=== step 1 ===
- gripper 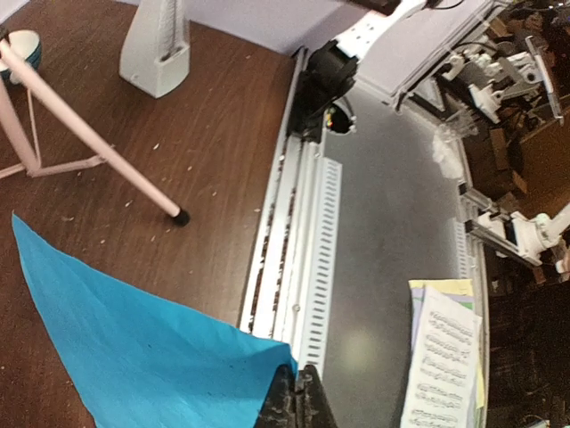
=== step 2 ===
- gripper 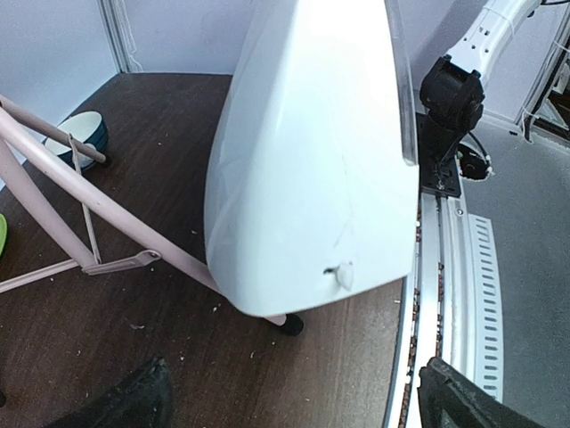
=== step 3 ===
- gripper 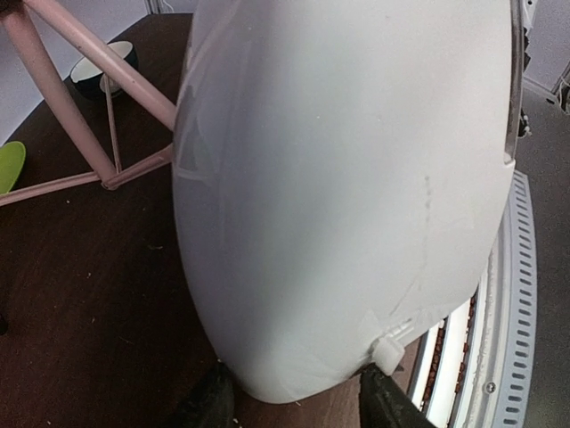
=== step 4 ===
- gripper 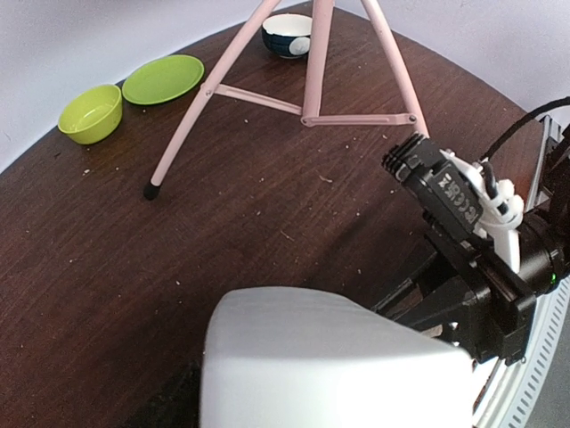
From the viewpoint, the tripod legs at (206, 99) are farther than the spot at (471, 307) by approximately one hundred thirty-five millimetres.
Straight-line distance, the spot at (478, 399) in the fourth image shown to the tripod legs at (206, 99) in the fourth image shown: four hundred twenty-six millimetres.
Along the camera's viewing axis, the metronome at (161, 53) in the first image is three hundred ninety millimetres out.
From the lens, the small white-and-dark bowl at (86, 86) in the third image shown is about three hundred thirty-seven millimetres away.
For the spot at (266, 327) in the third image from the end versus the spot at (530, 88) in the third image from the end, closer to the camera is the spot at (266, 327) in the third image from the end.
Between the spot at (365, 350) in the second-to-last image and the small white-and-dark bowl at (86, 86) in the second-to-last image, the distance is four hundred seventy-five millimetres.
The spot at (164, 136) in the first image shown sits four hundred twenty-six millimetres from the camera.
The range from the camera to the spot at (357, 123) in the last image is three hundred nine millimetres.
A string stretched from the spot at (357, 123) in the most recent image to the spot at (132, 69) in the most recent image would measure four hundred eighty-eight millimetres.
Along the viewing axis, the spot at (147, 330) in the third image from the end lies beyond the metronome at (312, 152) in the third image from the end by one hundred fifty-eight millimetres.
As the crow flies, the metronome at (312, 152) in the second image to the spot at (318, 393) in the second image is two hundred twenty-five millimetres.
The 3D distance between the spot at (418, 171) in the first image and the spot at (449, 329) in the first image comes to three hundred sixty-one millimetres.
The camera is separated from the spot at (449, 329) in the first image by five hundred eight millimetres.
